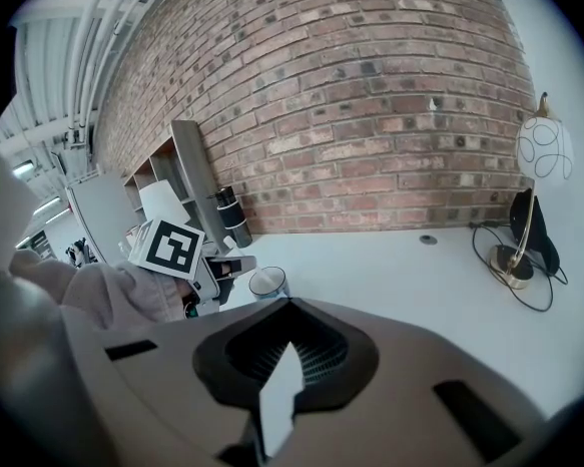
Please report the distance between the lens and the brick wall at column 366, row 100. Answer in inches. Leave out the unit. 12.4
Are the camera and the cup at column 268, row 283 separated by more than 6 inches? yes
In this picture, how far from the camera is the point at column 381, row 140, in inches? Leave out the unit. 14.2
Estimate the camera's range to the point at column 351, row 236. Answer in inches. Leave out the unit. 20.6
